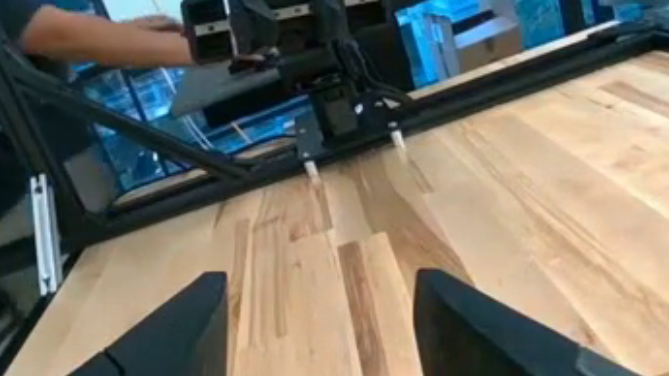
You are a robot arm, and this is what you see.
1. How far away from the viewer does the spot at [175, 249] sit? (Unit: mm) A rough figure will do.
approximately 674mm
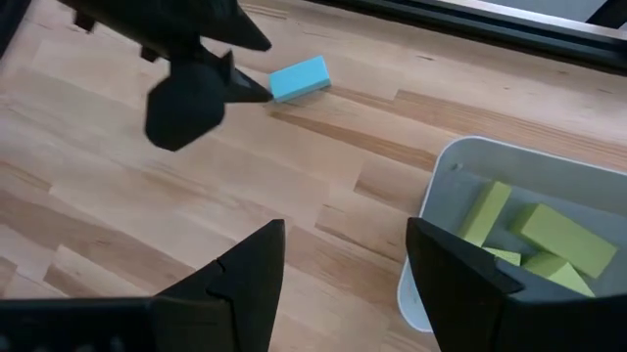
2. How far away from the viewer does the spot at [127, 60] sit? (Unit: mm) A rough figure will do.
approximately 396mm
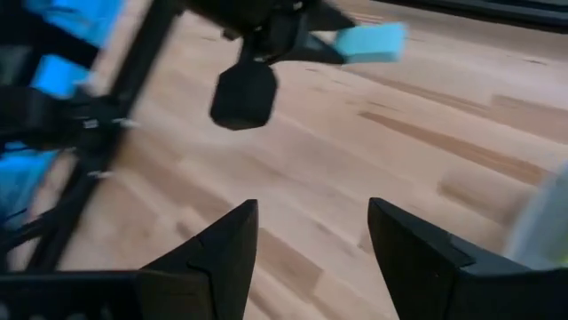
3. How far away from the viewer does the spot at [341, 257] sit? (Unit: mm) A rough figure will do.
approximately 326mm
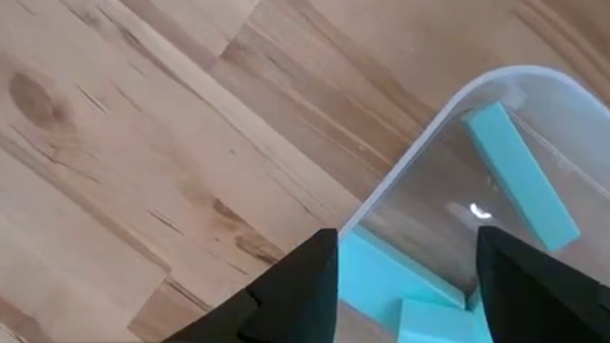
4. How far away from the viewer does the spot at [54, 79] sit? (Unit: mm) A rough figure will do.
approximately 240mm
